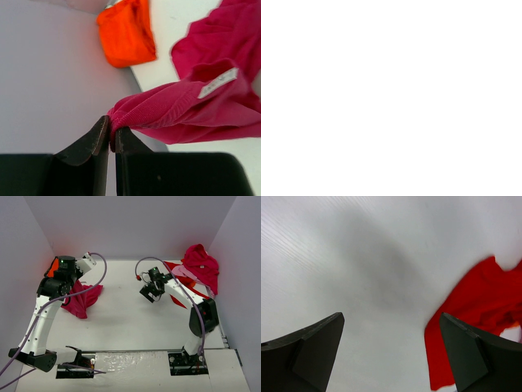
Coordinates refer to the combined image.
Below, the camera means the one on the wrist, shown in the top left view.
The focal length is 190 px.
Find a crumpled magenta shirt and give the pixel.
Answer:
(200,110)

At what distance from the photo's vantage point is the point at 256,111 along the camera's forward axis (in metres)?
0.347

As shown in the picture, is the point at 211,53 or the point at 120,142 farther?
the point at 211,53

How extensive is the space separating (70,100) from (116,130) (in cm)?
37.2

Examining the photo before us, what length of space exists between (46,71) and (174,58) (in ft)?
1.023

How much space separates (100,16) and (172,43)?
27.4 cm

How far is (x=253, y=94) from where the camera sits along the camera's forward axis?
1.170 feet

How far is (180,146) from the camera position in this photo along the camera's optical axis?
0.519 m

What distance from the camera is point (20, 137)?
13.96 inches

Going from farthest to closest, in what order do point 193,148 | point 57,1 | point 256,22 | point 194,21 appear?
point 57,1
point 193,148
point 194,21
point 256,22

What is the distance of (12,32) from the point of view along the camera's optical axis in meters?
0.439

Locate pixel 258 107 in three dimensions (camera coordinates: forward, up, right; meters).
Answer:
(0.349, -0.017, 0.228)

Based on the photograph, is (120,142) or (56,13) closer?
(120,142)

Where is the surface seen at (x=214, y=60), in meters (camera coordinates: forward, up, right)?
(0.389, 0.074, 0.168)

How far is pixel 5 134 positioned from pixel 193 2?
490 millimetres

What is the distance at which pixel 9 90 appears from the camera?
37.8cm

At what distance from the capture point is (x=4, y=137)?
33.7cm

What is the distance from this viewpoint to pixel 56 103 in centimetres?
43.3
